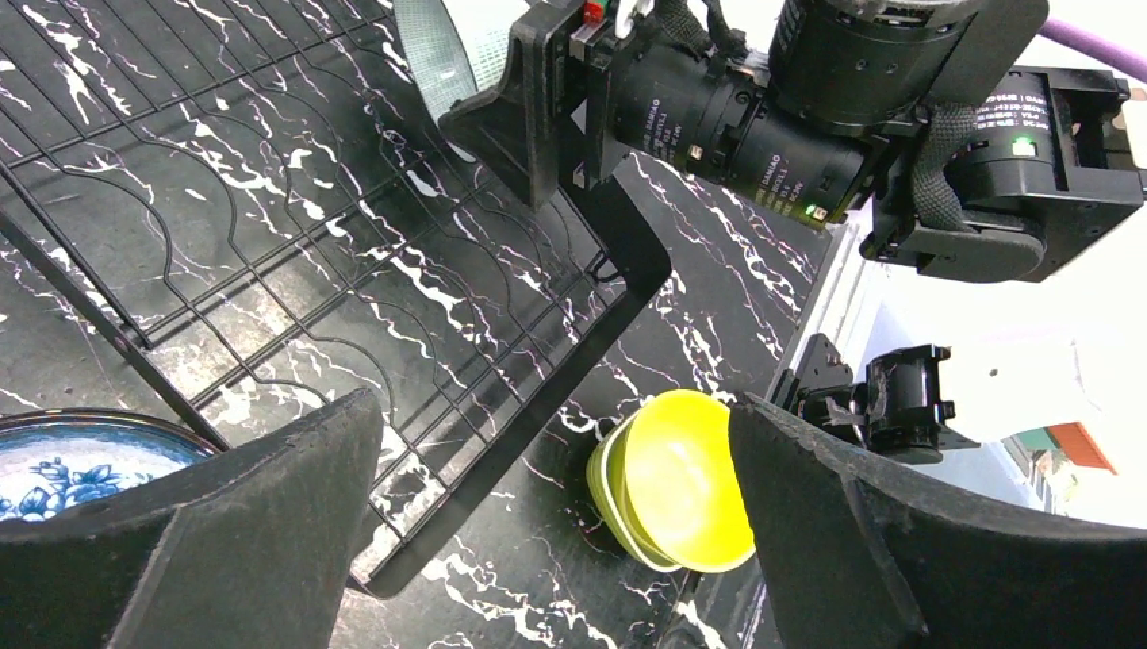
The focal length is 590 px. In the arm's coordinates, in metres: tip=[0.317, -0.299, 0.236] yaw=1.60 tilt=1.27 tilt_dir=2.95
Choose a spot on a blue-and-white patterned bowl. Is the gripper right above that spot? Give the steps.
Blue-and-white patterned bowl: at (77, 453)
Spot straight below the gripper: (331, 466)
Offset right in the image ≈ -0.105 m
Offset up in the image ≈ -0.007 m (as if seen from straight overhead; perspective puts the point's pixel above the landing spot)
Image right, in the arm's axes = (cos(yaw), sin(yaw)) = (cos(1.60), sin(1.60)) = (-0.029, 1.000)
Image up, in the arm's axes = (-sin(yaw), cos(yaw)) = (-1.000, -0.029)
Move = offset right × image right + offset up × image up = -0.105 × (-0.029, 1.000) + (-0.007) × (-1.000, -0.029) = (0.010, -0.105) m
Goal = tip + move = (0.317, -0.299) + (0.010, -0.105) = (0.327, -0.404) m
Length of the move = √(0.010² + (-0.105)²) = 0.105 m
Lined up (within 0.02 m)? 0.105 ≥ 0.02, so no
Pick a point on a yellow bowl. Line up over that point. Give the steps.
Yellow bowl: at (679, 476)
Spot straight below the gripper: (331, 466)
Offset right in the image ≈ 0.227 m
Offset up in the image ≈ 0.002 m
Image right, in the arm's axes = (cos(yaw), sin(yaw)) = (cos(1.60), sin(1.60)) = (-0.029, 1.000)
Image up, in the arm's axes = (-sin(yaw), cos(yaw)) = (-1.000, -0.029)
Move = offset right × image right + offset up × image up = 0.227 × (-0.029, 1.000) + 0.002 × (-1.000, -0.029) = (-0.009, 0.227) m
Goal = tip + move = (0.317, -0.299) + (-0.009, 0.227) = (0.308, -0.072) m
Length of the move = √((-0.009)² + 0.227²) = 0.227 m
Lined up already (within 0.02 m)? 0.227 ≥ 0.02, so no
